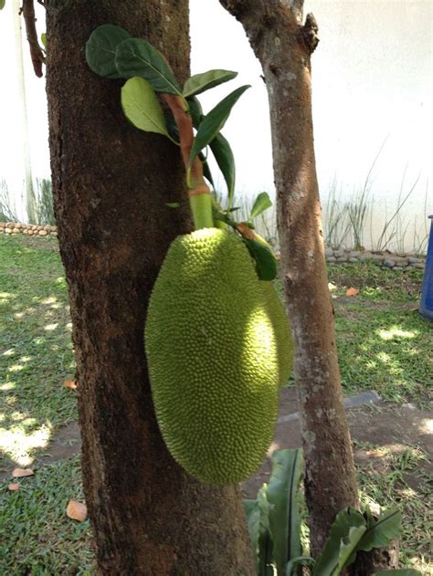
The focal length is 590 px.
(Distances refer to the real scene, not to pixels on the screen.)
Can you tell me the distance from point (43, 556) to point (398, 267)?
3246 mm

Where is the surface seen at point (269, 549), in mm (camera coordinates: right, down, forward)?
(114, 569, 1275)

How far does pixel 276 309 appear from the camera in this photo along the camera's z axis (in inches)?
27.4

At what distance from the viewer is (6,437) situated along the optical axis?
2270 mm

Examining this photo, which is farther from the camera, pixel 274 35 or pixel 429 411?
pixel 429 411

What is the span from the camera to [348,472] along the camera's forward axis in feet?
3.80

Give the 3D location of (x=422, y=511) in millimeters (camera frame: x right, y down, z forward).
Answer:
(647, 702, 1837)

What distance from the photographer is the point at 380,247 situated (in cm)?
441

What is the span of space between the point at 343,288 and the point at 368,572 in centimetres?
289

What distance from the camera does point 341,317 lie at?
11.3ft

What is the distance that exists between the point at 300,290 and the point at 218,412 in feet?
1.94

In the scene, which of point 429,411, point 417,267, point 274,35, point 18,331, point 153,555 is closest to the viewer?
point 153,555

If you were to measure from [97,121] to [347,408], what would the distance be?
210cm

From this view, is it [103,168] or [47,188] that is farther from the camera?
[47,188]

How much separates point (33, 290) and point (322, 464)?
10.5 ft

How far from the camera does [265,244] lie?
69cm

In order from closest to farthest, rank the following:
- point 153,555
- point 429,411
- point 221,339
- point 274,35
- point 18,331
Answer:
point 221,339
point 153,555
point 274,35
point 429,411
point 18,331

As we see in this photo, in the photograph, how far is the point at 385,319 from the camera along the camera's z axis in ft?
11.2

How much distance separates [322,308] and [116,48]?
2.26ft

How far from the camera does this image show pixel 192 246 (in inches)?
22.8

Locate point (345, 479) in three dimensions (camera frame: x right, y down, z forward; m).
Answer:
(0.26, 0.38, 1.16)

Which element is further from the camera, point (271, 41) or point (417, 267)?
point (417, 267)

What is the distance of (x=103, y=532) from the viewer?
68cm
